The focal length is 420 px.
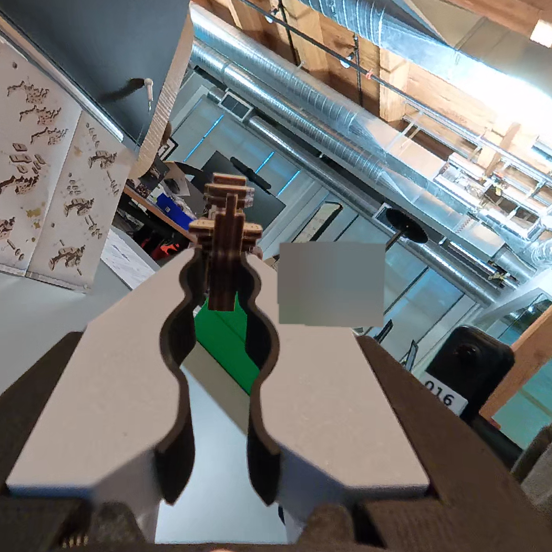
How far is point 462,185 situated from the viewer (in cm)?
488.6

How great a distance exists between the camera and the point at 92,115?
16.02 inches

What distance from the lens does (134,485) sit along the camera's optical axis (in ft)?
0.206

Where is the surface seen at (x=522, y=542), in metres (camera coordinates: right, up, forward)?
(0.033, -0.036, 0.061)

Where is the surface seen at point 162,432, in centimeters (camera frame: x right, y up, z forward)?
(-2.0, -2.7, 6.9)

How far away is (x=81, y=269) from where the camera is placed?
424 mm

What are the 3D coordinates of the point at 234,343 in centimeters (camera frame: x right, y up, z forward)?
(-6.6, -10.0, 61.6)

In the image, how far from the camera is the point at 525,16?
3230 millimetres

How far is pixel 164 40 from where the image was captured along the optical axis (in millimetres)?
494

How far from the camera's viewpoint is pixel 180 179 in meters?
3.137

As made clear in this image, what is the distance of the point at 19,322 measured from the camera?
0.289 meters

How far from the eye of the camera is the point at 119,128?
455 mm
